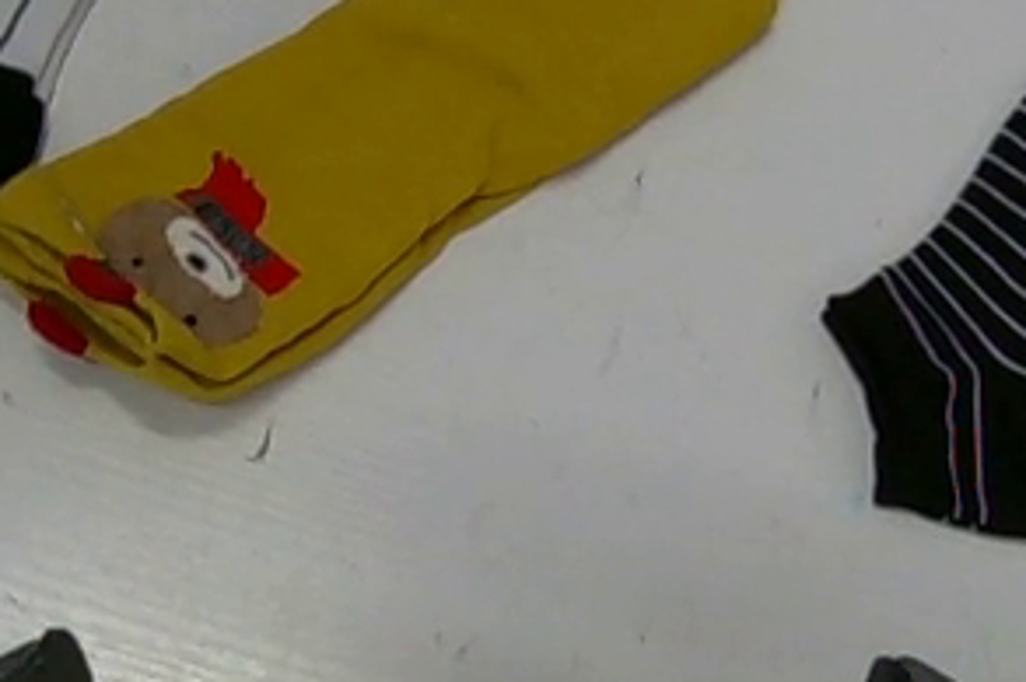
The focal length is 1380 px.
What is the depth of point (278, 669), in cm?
36.5
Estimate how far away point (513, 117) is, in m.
0.418
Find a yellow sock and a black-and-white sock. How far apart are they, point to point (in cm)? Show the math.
Yellow sock: at (208, 246), depth ≈ 38.6 cm
Black-and-white sock: at (996, 344), depth ≈ 43.2 cm
Difference in the image plane ≈ 23.9 cm
Depth difference = 43.2 - 38.6 = 4.6 cm
Total distance = √(difference in the image plane² + depth difference²) = √(23.9² + 4.6²) = 24.3 cm
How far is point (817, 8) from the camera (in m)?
0.465
